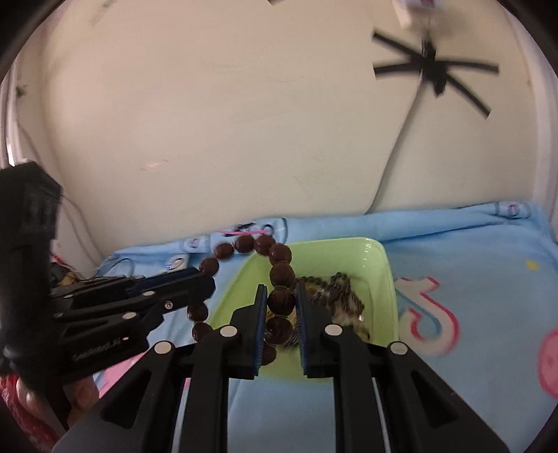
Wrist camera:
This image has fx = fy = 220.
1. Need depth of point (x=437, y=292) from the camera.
202 mm
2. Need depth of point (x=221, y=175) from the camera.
337 mm
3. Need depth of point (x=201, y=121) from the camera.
287 mm
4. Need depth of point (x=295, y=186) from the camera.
322 mm
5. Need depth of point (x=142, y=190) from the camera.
393 mm
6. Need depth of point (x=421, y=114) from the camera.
208 mm
